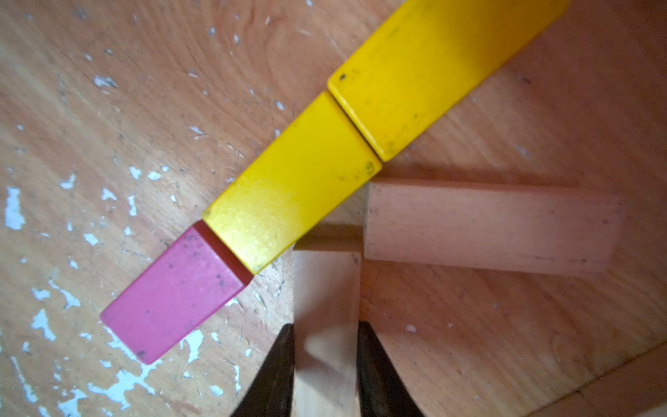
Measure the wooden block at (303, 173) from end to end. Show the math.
Actual span ~ 5.7 cm
Endpoints: (226, 243), (355, 127)
Apparent span = sqrt((355 - 226)**2 + (243 - 127)**2) = 173 px
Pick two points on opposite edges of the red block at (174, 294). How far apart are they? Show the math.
Actual span ~ 2.8 cm
Endpoints: (148, 267), (201, 323)
Apparent span = sqrt((201 - 148)**2 + (323 - 267)**2) = 77 px
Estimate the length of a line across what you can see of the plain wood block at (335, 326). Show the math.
Actual span ~ 2.4 cm
Endpoints: (294, 325), (358, 328)
Apparent span = sqrt((358 - 294)**2 + (328 - 325)**2) = 64 px
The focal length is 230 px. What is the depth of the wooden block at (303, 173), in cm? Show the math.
Depth = focal length * actual span / apparent span = 230 * 5.7 / 173 = 7.6 cm
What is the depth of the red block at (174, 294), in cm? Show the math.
Depth = focal length * actual span / apparent span = 230 * 2.8 / 77 = 8.4 cm
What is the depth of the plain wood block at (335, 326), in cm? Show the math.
Depth = focal length * actual span / apparent span = 230 * 2.4 / 64 = 8.6 cm
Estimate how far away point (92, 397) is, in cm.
12.7
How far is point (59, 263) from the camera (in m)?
0.110
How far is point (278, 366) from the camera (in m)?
0.071
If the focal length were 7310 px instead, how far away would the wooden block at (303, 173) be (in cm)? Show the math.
Depth = focal length * actual span / apparent span = 7310 * 5.7 / 173 = 240.8 cm
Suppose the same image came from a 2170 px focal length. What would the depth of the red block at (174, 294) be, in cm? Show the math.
Depth = focal length * actual span / apparent span = 2170 * 2.8 / 77 = 78.9 cm
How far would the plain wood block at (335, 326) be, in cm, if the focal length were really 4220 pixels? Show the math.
Depth = focal length * actual span / apparent span = 4220 * 2.4 / 64 = 158.2 cm
